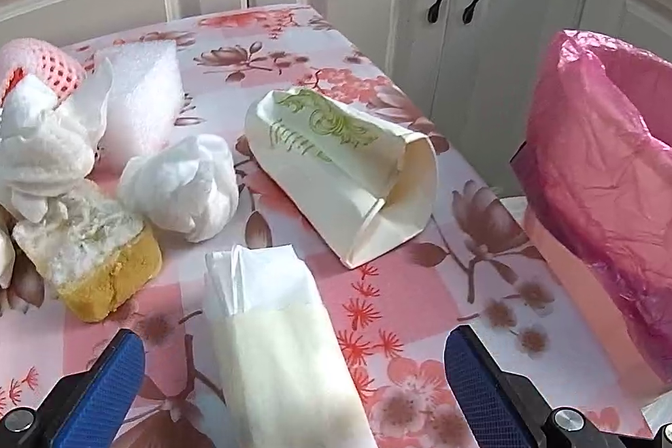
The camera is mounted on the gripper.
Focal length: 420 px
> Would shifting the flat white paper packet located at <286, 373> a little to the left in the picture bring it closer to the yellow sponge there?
yes
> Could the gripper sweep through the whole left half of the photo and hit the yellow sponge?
yes
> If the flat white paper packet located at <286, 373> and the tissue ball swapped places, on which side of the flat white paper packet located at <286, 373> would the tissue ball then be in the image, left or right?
right
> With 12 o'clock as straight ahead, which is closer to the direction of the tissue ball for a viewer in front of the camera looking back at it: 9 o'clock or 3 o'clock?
3 o'clock
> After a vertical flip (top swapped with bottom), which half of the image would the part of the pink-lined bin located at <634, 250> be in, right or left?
right
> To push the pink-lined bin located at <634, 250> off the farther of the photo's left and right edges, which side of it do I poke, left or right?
right
